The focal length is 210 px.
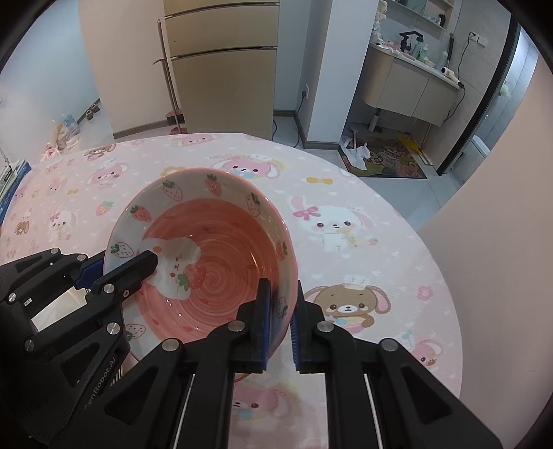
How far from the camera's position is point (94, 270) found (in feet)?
0.32

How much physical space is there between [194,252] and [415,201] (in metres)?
1.50

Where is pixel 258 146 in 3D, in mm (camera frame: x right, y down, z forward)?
(-25, -122, 293)

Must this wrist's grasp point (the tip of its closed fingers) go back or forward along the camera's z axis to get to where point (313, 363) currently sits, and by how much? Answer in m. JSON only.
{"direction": "back", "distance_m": 0.065}

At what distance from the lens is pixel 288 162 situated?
0.913 feet

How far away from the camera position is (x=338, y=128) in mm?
1247

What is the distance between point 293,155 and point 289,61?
1.41m

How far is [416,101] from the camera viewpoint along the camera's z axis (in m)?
0.98

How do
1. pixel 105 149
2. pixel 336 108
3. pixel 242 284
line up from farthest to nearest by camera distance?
pixel 336 108
pixel 105 149
pixel 242 284

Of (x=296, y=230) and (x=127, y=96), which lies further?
(x=127, y=96)

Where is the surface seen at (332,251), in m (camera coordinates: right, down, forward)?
(0.059, 0.022, 0.215)

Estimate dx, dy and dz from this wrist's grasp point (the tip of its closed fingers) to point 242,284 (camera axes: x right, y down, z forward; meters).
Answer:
(-0.024, 0.002, 0.018)

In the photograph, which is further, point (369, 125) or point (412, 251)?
point (369, 125)

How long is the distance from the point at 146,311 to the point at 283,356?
0.12m

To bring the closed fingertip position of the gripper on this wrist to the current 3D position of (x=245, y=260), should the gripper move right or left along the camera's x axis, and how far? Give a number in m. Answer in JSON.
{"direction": "left", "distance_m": 0.022}

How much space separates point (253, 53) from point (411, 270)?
1.04 metres

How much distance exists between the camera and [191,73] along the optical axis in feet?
2.53

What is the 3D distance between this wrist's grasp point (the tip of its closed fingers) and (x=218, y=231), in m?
0.06

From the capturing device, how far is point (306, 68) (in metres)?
1.10

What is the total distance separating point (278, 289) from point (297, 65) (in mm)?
1637

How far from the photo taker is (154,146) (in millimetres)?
290

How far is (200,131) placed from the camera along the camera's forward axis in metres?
1.10

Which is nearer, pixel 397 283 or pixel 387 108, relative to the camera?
pixel 397 283

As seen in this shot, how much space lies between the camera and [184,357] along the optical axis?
0.209ft

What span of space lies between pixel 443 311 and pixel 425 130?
6.604 ft

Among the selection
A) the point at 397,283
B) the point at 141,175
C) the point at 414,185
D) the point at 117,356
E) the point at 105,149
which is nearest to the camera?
the point at 117,356

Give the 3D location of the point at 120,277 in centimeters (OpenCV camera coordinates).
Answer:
(-9.1, 2.8, 9.9)
